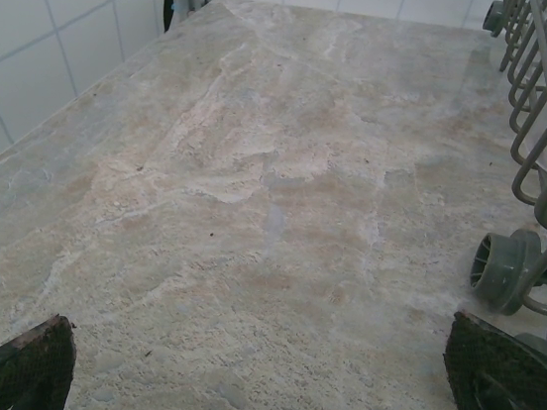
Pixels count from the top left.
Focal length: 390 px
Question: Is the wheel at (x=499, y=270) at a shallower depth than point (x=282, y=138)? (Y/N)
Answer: Y

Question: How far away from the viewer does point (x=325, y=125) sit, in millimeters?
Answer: 273mm or so.

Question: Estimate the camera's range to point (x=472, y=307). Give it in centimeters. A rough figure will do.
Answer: Roughly 17cm from the viewpoint.

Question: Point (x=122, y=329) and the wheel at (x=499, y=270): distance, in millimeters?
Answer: 154mm

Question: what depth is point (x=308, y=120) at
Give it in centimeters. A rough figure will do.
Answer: 28cm, roughly.

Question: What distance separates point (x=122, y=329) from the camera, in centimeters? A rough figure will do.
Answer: It's about 15cm away.

